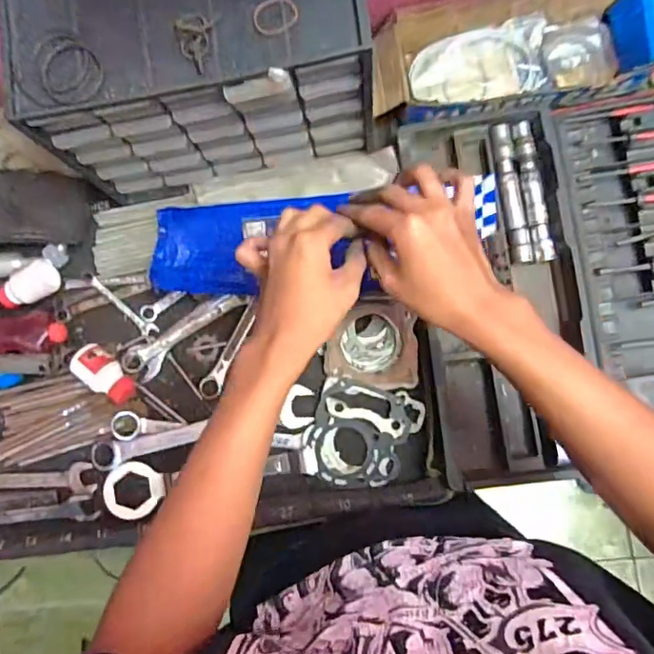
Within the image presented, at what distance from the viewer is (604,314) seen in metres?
0.557

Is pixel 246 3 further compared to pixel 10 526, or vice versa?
pixel 10 526

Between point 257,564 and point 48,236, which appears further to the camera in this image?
point 48,236

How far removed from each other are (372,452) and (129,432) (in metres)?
0.275

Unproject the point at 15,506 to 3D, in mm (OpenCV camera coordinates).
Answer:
(-357, 207, 591)

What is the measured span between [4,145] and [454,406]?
58.3 centimetres

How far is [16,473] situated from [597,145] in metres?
0.734

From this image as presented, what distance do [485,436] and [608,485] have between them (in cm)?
20.5

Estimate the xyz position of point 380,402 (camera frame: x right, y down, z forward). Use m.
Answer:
(0.057, 0.082, 0.577)

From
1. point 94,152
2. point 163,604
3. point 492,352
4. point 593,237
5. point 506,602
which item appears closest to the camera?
point 506,602

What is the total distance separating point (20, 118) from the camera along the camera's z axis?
42.7 centimetres

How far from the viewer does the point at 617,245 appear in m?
0.569

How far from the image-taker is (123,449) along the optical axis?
57.4 centimetres

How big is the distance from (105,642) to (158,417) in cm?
30.0

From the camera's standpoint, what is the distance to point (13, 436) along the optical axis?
0.588 metres

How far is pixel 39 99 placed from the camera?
1.405 feet

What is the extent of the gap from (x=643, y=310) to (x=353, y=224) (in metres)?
0.333

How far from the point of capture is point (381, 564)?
0.362 metres

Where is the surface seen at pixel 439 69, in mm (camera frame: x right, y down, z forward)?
(123, -283, 604)

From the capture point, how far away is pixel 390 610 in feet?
1.007

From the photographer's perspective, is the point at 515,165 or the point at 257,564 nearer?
the point at 257,564

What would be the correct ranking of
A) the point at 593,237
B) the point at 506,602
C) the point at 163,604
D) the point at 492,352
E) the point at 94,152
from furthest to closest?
the point at 593,237 > the point at 94,152 > the point at 492,352 > the point at 163,604 > the point at 506,602

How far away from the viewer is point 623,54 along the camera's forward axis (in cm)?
58.0
